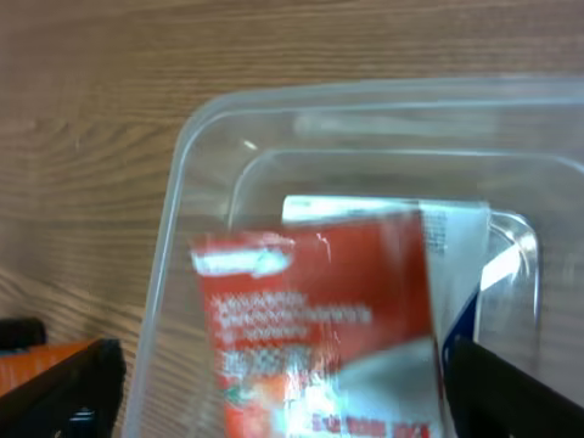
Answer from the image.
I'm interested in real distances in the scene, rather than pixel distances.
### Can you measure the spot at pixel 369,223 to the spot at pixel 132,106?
Around 8.5 inches

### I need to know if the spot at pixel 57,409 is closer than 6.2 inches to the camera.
Yes

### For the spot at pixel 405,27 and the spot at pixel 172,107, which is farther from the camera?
The spot at pixel 172,107

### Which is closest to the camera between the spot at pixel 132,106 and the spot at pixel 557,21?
The spot at pixel 557,21

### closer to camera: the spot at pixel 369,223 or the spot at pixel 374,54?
The spot at pixel 369,223

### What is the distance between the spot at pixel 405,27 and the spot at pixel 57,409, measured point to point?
Around 8.7 inches

